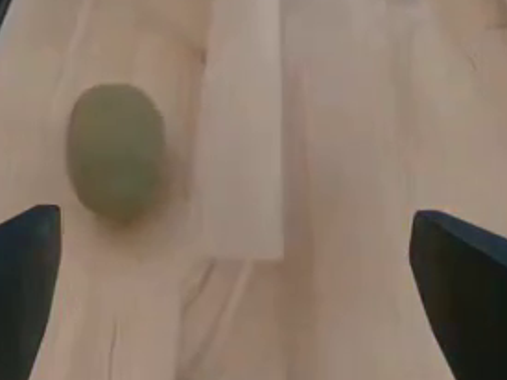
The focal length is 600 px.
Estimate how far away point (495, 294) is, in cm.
8.1
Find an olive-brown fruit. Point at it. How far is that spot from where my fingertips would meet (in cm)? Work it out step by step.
Where the fingertips would meet: at (248, 229), depth ~ 10.9 cm
Olive-brown fruit: at (115, 148), depth ~ 28.2 cm
Ahead = object depth - fingertip depth = 28.2 - 10.9 = 17.3 cm
Right of the fingertips ~ -4.6 cm
Down from the fingertips ~ -0.8 cm
Straight-line distance = sqrt(ahead**2 + right**2 + down**2) = sqrt(17.3**2 + (-4.6)**2 + (-0.8)**2) = 17.9 cm
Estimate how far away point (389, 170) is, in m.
0.30
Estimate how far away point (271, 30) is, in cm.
38.1
